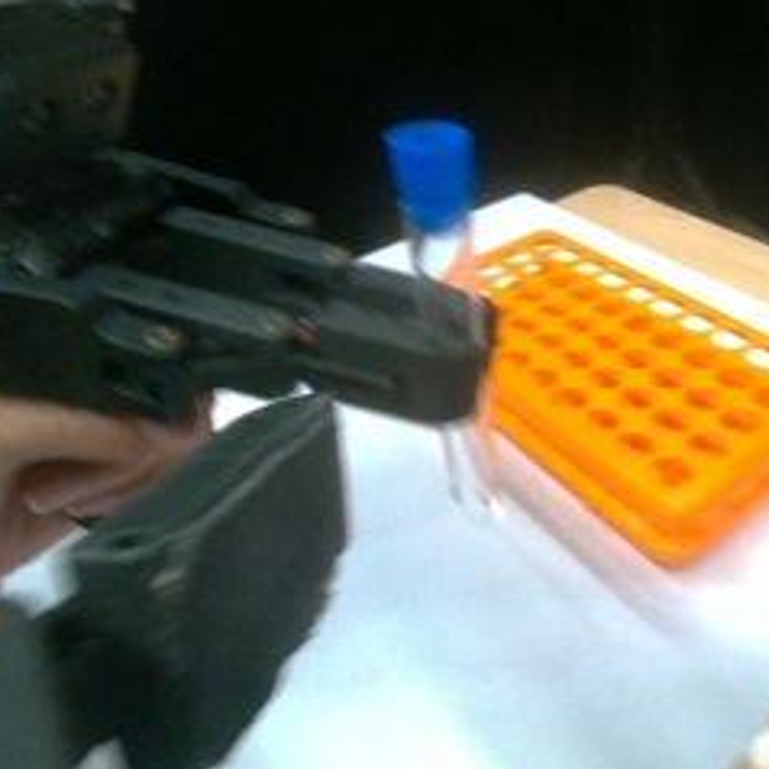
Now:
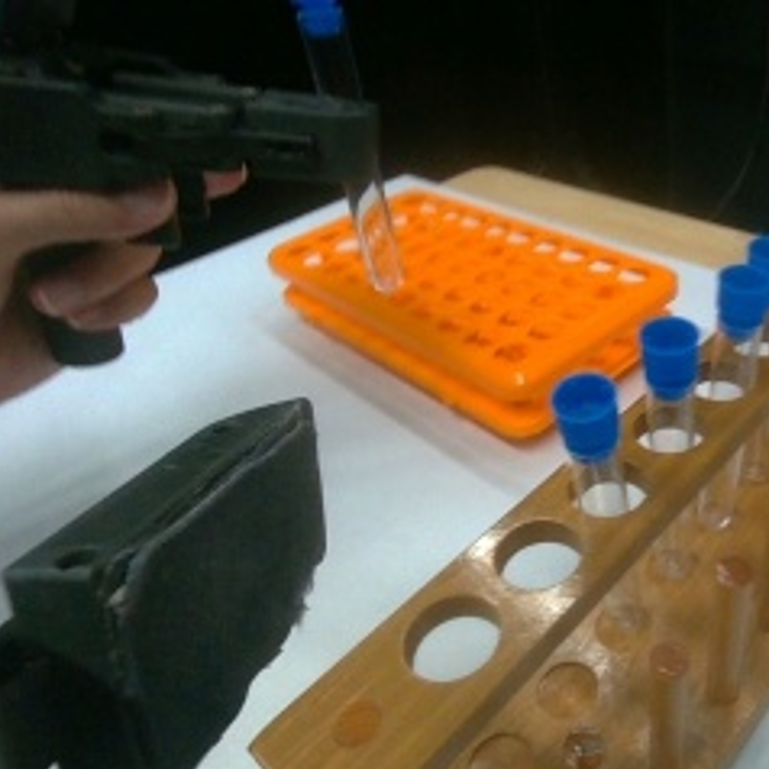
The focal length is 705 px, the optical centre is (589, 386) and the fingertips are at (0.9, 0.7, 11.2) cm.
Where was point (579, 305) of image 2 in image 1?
[745, 412]
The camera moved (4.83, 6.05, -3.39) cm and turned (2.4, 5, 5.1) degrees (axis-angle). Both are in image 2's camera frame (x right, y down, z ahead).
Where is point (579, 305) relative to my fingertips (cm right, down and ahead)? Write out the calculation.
In image 1: (745, 412)
Lens distortion: small
With the camera's turn undone = (745, 412) rotated by (-2.4, -5, -5.1) degrees = (685, 430)
Shift in y = 430 - 305 = 125 px
Pixels from centre = 430 - 386 = 44 px
Depth = (focal length × move down - pixels from centre × move ahead) / shift = (705 × 6.05 - 44 × (-3.39)) / 125 = (4265.25 - (-149.16)) / 125 = 4414.41 / 125 = 35.3 cm
Right of the camera = (x - centre x) × depth / focal length = (579 - 589) × 35.3 / 705 = -0.5 cm
Down from the camera = (y - centre y) × depth / focal length = (305 - 386) × 35.3 / 705 = -4.1 cm
From the fingertips = (right, down, depth) - fingertips = (-0.5, -4.1, 35.3) - (0.9, 0.7, 11.2) = (-1.4, -4.8, 24.1) cm
Between the fingers? no
